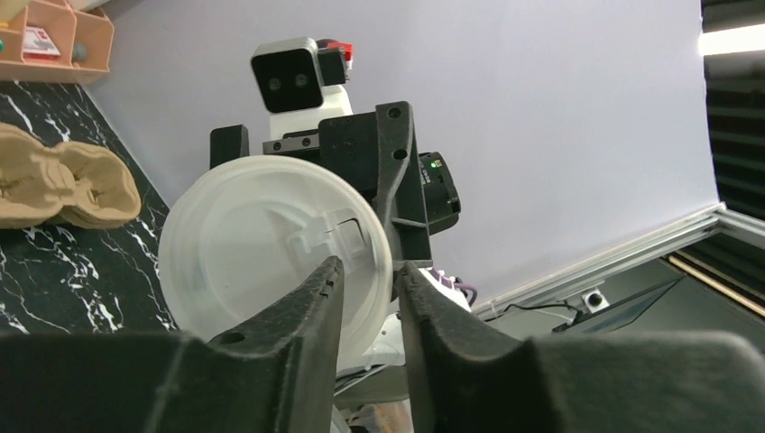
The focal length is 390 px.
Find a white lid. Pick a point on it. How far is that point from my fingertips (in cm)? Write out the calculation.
Where the fingertips would meet: pixel (369, 266), depth ~ 14.9 cm
White lid: pixel (269, 216), depth ~ 14.9 cm
Forward = object depth - fingertip depth = 14.9 - 14.9 = 0.0 cm
Right of the fingertips ~ -3.8 cm
Down from the fingertips ~ -1.9 cm
Straight-line distance = sqrt(forward**2 + right**2 + down**2) = sqrt(0.0**2 + (-3.8)**2 + (-1.9)**2) = 4.2 cm
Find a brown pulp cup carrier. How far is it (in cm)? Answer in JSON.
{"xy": [68, 182], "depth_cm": 43.3}
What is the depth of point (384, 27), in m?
0.64
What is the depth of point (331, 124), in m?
0.25
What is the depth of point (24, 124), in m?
0.49
